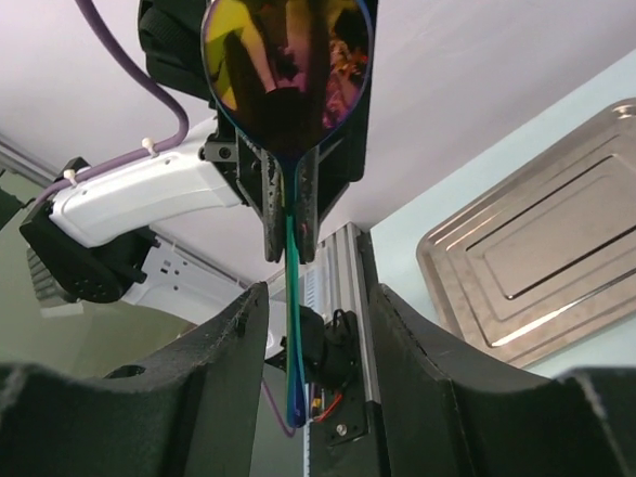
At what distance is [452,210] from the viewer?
0.662 m

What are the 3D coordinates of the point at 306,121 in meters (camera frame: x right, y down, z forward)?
(-0.003, -0.032, 0.116)

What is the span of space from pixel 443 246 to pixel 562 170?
18.7cm

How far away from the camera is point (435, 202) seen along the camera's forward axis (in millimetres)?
702

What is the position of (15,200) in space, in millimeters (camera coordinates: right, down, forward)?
(-507, -65, 708)

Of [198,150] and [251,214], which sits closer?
[198,150]

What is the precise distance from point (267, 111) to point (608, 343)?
439mm

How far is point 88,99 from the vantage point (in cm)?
66.5

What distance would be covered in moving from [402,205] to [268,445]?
0.485 metres

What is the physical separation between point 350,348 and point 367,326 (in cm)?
4.4

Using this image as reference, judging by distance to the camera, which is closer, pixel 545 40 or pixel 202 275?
pixel 202 275

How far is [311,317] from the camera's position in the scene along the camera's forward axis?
1.877ft

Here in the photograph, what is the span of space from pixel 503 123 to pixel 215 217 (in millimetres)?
548

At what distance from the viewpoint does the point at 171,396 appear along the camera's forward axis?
5.6 centimetres

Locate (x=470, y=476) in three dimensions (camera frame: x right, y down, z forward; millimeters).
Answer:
(21, 33, 58)

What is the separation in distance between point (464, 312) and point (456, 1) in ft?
1.373

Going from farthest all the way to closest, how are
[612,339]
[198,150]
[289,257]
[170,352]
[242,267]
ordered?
[242,267] → [612,339] → [198,150] → [289,257] → [170,352]

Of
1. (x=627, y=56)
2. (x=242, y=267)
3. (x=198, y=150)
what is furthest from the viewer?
(x=242, y=267)

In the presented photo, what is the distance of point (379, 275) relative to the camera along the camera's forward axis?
2.355 ft

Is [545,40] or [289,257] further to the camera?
[545,40]

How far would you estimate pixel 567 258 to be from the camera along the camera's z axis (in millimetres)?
482

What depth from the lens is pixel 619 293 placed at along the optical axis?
0.421 m

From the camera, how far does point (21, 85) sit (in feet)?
2.129
